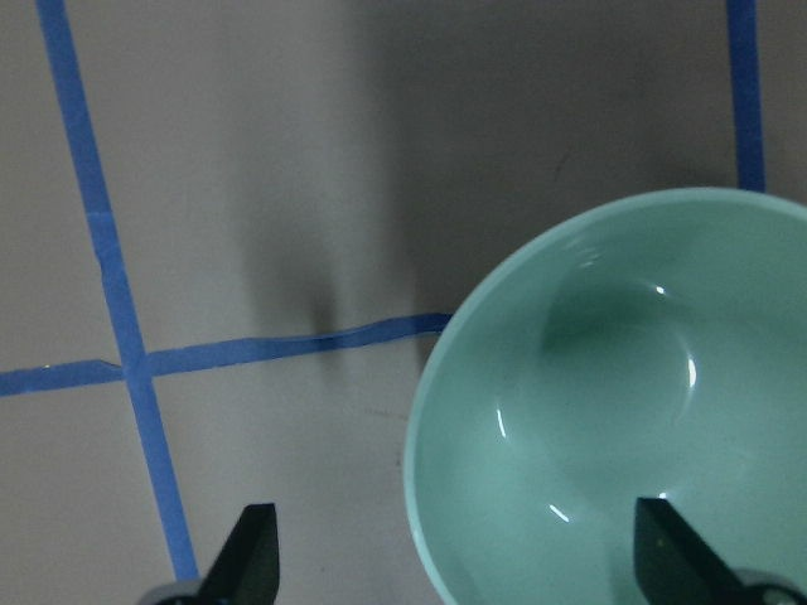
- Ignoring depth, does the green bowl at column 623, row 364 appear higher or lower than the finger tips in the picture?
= Higher.
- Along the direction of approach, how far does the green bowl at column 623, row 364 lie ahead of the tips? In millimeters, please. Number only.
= 61
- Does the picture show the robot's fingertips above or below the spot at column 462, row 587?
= Above.
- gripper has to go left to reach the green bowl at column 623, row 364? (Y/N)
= N.
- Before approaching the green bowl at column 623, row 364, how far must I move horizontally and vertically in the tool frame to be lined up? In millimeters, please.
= right 67, then up 29
